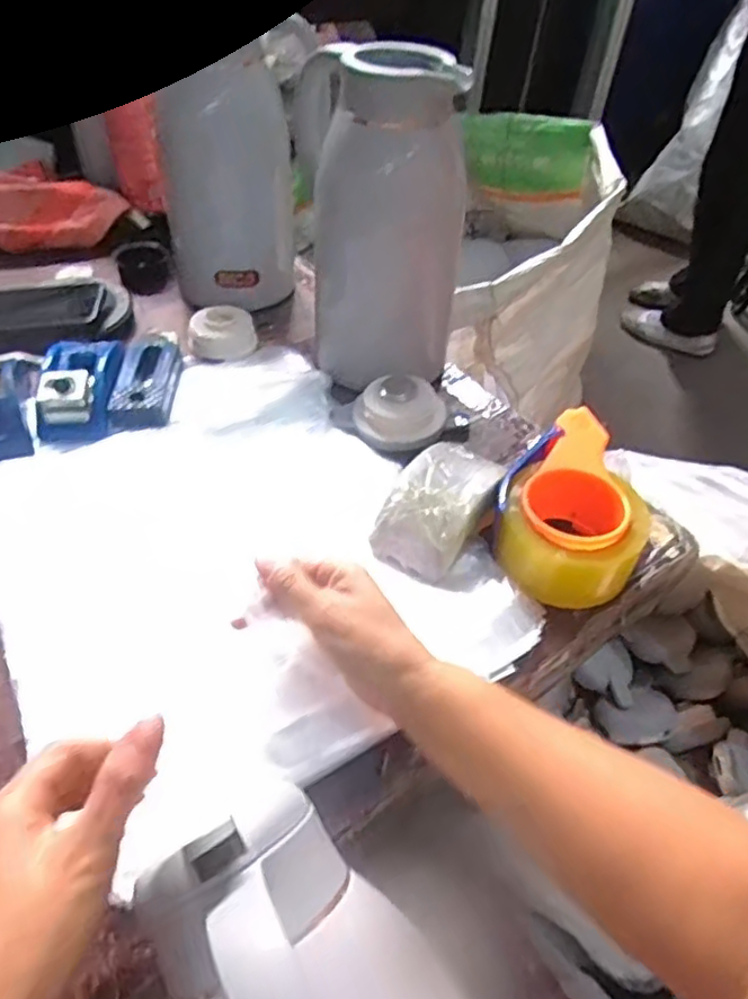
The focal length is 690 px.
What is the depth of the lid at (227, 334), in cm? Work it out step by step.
Endpoints: (187, 334), (257, 334)
Physical size ≈ 7.3 cm
Size in the image = 257 - 187 = 70 px
Depth = focal length · physical size / size in the image = 690 · 7.3 / 70 = 72.0 cm
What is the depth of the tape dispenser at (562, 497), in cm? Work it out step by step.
Endpoints: (572, 407), (572, 611)
Physical size ≈ 16.0 cm
Size in the image = 611 - 407 = 204 px
Depth = focal length · physical size / size in the image = 690 · 16.0 / 204 = 54.1 cm
